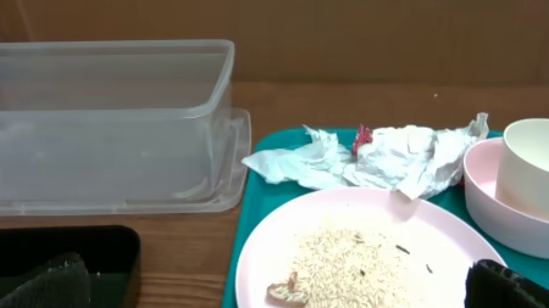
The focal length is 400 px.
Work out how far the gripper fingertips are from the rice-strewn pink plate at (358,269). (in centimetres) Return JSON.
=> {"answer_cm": 21.5}
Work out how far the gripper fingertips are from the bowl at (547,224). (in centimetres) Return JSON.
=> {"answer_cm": 25.3}
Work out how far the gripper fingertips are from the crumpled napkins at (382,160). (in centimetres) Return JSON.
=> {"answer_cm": 28.5}
